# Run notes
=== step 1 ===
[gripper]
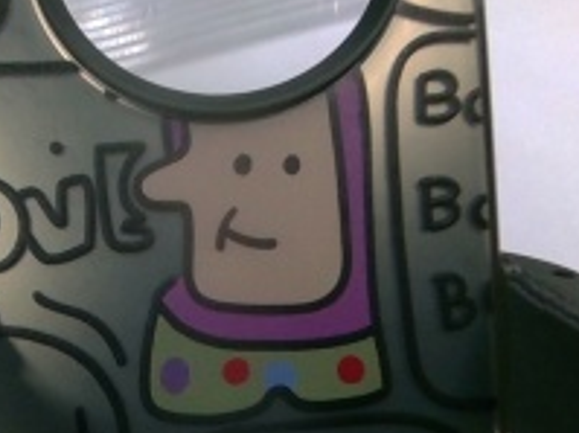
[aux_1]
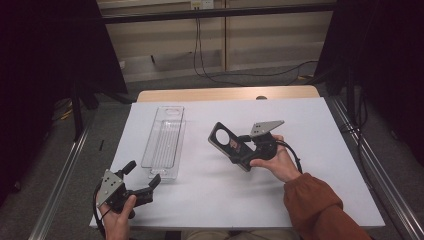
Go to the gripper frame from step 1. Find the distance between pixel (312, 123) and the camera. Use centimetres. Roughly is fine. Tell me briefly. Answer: Approximately 8 cm.
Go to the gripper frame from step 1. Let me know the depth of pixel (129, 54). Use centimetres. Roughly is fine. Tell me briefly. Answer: It's about 28 cm away.
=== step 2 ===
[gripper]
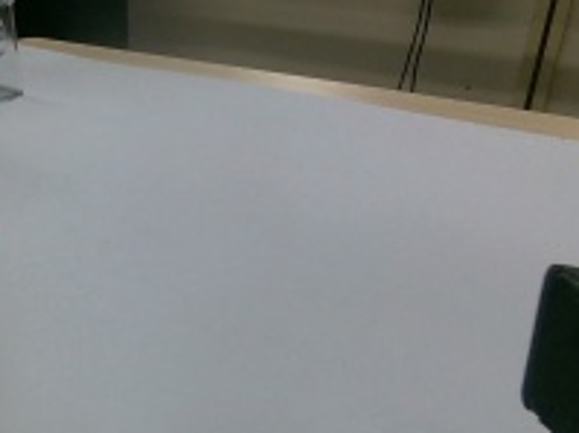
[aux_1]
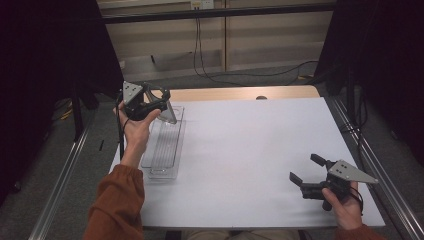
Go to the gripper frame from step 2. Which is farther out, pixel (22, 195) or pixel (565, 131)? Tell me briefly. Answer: Probably pixel (565, 131).
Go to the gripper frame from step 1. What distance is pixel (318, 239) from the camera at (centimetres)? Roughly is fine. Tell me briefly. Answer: Maybe 8 cm.
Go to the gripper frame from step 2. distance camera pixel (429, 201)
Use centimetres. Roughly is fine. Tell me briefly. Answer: Estimated at 33 cm.
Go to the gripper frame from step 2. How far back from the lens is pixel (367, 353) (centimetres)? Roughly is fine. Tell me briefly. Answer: Somewhere near 23 cm.
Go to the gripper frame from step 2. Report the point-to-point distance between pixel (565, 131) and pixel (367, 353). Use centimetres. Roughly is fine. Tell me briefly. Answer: approx 30 cm
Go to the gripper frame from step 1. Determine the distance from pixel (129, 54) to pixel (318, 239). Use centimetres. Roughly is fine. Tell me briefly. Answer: approx 23 cm
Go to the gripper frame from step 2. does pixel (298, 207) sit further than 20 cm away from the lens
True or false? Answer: true
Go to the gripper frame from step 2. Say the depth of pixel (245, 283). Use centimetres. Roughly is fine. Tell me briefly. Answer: 26 cm from the camera.
